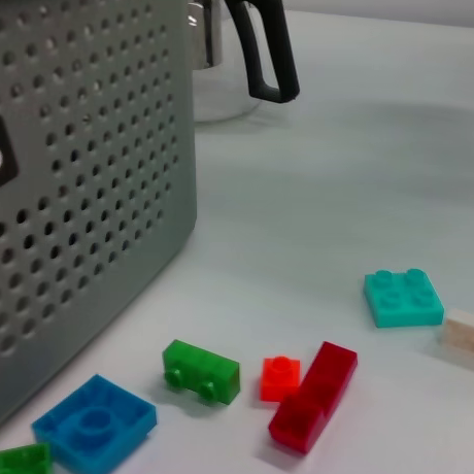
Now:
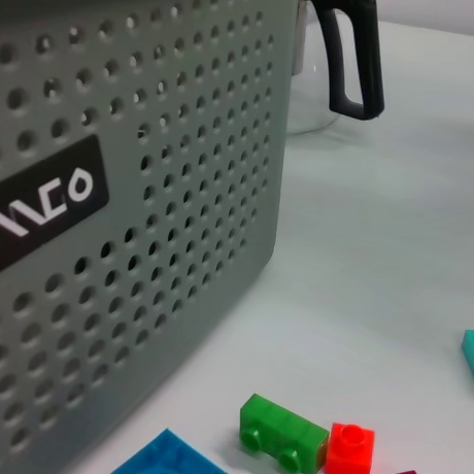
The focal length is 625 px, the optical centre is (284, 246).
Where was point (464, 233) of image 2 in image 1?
[371, 196]
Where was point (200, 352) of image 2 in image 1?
[129, 315]
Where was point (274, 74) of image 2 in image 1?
[171, 60]
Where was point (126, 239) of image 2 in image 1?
[39, 207]
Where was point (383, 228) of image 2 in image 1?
[299, 197]
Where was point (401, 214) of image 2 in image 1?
[316, 185]
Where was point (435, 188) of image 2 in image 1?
[348, 159]
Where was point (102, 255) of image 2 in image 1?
[18, 220]
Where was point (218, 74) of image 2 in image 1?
[114, 61]
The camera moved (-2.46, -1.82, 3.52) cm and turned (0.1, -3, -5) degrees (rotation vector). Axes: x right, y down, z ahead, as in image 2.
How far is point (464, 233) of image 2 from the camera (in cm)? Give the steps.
Match in image 1: (371, 196)
Lens distortion: small
With the camera's turn undone = (371, 196) rotated by (-0.1, 3, 5) degrees = (409, 206)
Shift in x = 409 - 464 = -55 px
Pixels from centre = 409 - 284 = 125 px
Depth = (focal length · move right - pixels from centre · move ahead) / shift = (625 · (-2.46) - 125 · 3.52) / (-55) = (-1537.5 - 440) / (-55) = -1977.5 / (-55) = 36.0 cm
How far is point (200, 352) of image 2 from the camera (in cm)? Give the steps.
Match in image 1: (129, 315)
Lens distortion: small
With the camera's turn undone = (129, 315) rotated by (-0.1, 3, 5) degrees = (158, 303)
Shift in y = 303 - 352 = -49 px
Pixels from centre = 303 - 246 = 57 px
Depth = (focal length · move down - pixels from centre · move ahead) / shift = (625 · (-1.82) - 57 · 3.52) / (-49) = (-1137.5 - 200.64) / (-49) = -1338.14 / (-49) = 27.3 cm
